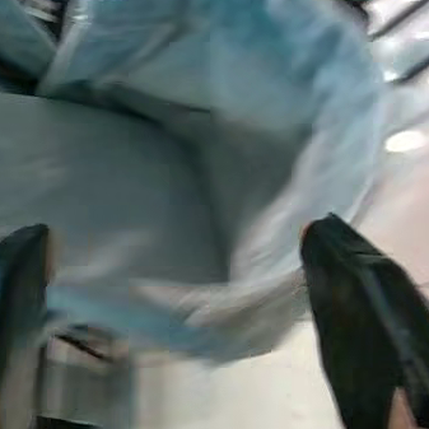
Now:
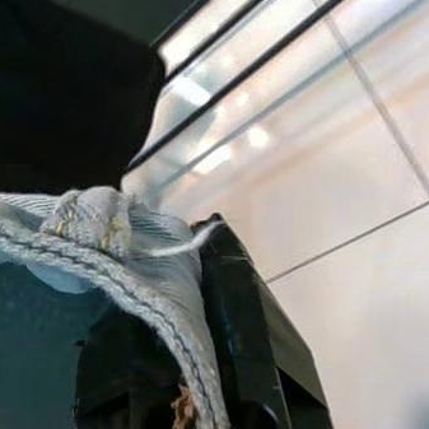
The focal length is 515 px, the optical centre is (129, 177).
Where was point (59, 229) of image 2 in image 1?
moved
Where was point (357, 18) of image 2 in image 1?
out of view
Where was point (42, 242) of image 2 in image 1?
moved
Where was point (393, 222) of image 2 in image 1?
out of view
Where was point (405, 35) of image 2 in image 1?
out of view
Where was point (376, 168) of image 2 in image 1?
out of view
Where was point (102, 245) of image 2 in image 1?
moved
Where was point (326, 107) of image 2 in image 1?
out of view
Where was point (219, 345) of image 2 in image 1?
on the gripper
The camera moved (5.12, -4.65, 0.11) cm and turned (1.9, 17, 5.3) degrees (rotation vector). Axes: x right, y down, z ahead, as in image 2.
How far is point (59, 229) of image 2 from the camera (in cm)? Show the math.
In image 1: it moved, so can't triangulate
Depth ≈ 7.5 cm
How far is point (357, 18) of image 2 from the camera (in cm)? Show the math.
In image 1: out of view, so can't triangulate
Depth ≈ 81.3 cm
